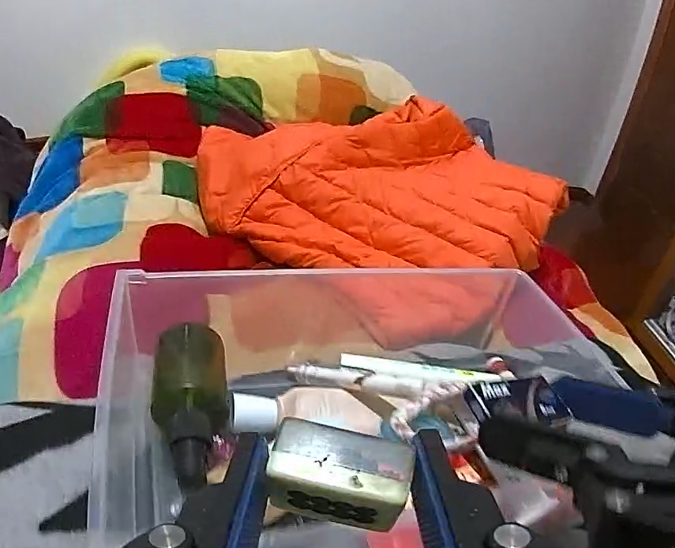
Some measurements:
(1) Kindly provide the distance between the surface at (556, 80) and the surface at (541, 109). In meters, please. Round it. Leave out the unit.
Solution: 0.16
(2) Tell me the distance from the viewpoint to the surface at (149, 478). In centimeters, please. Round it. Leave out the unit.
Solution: 22
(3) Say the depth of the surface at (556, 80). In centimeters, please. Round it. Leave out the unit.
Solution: 197
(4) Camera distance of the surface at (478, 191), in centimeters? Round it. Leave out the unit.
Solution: 62
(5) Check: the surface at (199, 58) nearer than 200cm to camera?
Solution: Yes
